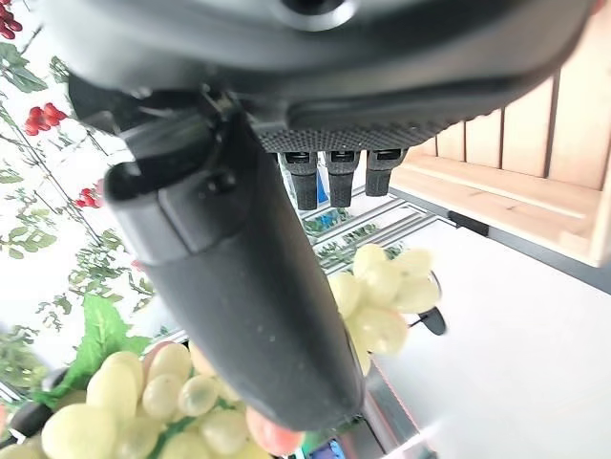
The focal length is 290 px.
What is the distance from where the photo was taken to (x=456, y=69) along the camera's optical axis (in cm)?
4.6

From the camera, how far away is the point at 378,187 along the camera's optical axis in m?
0.152

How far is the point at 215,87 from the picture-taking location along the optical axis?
4.9 cm

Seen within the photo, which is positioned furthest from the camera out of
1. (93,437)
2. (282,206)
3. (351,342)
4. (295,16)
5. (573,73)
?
(573,73)

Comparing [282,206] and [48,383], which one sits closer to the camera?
[282,206]

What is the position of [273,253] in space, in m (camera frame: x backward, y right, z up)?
(-0.064, -0.007, -0.003)

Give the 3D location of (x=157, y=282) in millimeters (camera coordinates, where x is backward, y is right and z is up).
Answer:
(-60, -31, -9)

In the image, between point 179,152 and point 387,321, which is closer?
point 179,152

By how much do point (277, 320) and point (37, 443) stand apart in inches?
6.30

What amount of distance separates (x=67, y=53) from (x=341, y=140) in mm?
61

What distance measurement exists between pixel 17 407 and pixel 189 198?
0.220 m

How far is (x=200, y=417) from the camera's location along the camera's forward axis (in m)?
0.138

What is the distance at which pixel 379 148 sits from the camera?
0.090 metres

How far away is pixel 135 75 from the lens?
45 mm

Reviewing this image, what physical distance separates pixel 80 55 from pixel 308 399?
0.292 feet

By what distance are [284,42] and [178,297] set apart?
0.167ft

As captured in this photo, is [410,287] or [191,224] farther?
[410,287]

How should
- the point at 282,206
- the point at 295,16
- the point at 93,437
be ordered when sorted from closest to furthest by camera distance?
1. the point at 295,16
2. the point at 282,206
3. the point at 93,437

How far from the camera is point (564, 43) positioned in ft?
0.151

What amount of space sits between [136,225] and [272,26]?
0.039 metres

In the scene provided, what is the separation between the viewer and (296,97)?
5.1 centimetres

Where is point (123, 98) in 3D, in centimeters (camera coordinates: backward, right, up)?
(-4.9, -3.0, 2.4)

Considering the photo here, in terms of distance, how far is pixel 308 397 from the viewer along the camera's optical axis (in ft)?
0.267
